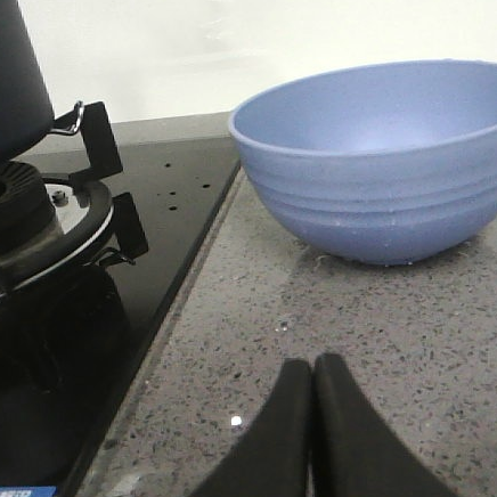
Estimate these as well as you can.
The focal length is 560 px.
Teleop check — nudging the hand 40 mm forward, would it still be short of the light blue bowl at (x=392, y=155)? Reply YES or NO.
YES.

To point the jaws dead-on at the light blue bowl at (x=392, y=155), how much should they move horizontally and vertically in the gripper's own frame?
Slide 29 mm right and 30 mm up.

